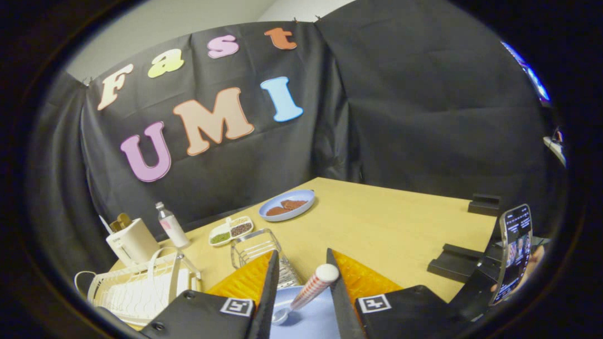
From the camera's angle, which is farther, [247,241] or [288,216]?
[288,216]

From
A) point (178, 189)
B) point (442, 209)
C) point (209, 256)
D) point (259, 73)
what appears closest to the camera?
point (442, 209)

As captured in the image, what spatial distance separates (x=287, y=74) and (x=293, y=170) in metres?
0.697

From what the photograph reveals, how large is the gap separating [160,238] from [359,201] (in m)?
1.043

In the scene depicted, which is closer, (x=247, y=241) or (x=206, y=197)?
(x=247, y=241)

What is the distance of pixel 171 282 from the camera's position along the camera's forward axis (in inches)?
7.30

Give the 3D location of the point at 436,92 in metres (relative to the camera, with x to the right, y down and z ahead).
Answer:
(0.637, -0.441, 0.617)

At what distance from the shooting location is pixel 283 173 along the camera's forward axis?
3.319 ft

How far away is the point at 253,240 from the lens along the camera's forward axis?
1.551 ft

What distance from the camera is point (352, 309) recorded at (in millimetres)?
56

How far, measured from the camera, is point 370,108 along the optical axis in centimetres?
98.6

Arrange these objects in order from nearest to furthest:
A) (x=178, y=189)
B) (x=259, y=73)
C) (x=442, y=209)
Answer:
1. (x=442, y=209)
2. (x=178, y=189)
3. (x=259, y=73)

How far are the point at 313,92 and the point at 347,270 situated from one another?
3.691 ft

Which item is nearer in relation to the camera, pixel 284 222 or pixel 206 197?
pixel 284 222

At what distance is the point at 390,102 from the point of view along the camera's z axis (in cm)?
85.7

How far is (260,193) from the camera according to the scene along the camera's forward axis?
99.4cm

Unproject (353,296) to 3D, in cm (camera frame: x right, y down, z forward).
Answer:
(2.7, 7.4, 6.9)

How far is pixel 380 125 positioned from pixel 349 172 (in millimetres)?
381

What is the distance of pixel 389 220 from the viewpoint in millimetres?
364

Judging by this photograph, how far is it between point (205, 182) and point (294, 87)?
819 mm

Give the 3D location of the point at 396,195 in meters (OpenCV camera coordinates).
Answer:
(0.264, 0.078, 0.452)

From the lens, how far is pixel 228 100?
2.909ft

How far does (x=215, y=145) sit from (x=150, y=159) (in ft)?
1.278
